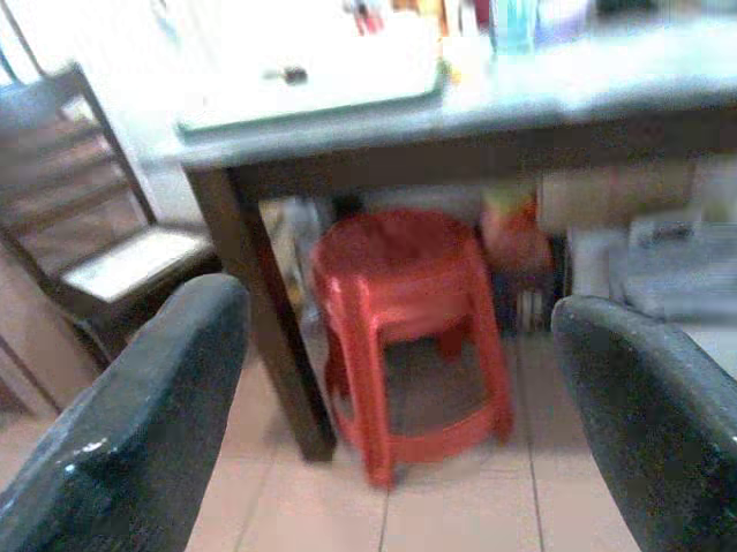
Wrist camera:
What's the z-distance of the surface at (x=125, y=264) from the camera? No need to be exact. Around 1.06 meters
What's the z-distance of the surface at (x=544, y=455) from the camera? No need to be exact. Around 0.93 meters
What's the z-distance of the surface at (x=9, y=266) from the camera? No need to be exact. Around 1.13 meters
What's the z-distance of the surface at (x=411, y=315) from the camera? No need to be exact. Around 0.73 meters
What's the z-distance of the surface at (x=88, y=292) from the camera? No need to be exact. Around 0.98 meters
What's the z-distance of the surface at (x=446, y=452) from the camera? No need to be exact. Around 0.87 meters
